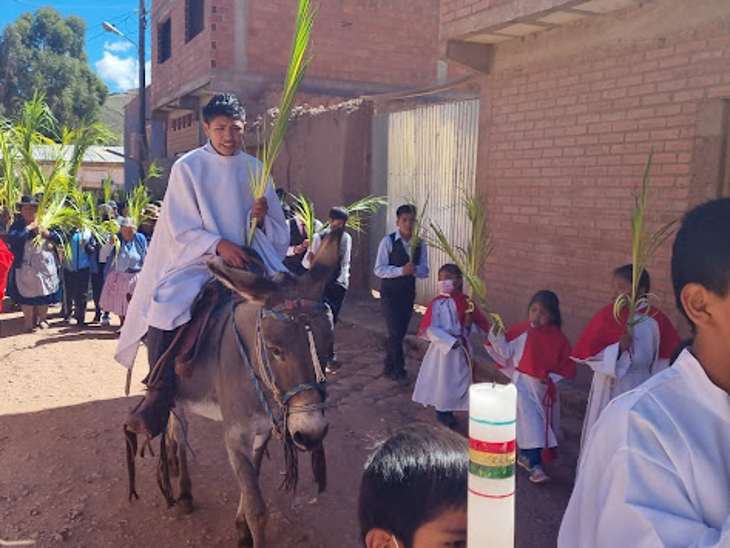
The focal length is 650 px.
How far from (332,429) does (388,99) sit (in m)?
7.36

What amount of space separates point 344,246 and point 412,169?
11.0 ft

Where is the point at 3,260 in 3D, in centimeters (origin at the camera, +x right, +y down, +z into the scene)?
(-398, -15, 696)

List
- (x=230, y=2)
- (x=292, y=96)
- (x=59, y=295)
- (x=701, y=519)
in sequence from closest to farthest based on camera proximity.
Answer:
(x=701, y=519), (x=292, y=96), (x=59, y=295), (x=230, y=2)

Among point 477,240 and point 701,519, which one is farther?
point 477,240

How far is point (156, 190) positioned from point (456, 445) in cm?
1861

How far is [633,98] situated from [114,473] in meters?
5.61

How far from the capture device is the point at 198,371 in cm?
398

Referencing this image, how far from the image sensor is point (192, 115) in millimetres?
17246

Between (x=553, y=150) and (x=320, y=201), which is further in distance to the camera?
(x=320, y=201)

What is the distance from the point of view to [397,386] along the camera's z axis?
7333 mm

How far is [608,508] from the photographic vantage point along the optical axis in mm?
1330

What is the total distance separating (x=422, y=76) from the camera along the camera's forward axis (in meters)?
15.6

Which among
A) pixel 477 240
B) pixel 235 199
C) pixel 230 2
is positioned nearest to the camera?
pixel 235 199

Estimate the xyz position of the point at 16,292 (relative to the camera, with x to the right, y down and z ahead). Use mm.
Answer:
(-5445, 290, 9857)

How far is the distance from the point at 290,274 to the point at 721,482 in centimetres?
229

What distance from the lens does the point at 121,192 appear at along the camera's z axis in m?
16.9

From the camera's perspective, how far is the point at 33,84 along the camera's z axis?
3237 centimetres

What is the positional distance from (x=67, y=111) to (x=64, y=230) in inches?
974

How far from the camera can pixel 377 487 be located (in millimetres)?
1596

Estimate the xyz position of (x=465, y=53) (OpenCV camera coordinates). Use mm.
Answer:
(1155, -2562, 7705)

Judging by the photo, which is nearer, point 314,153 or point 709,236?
point 709,236

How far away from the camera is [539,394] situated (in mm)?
5045
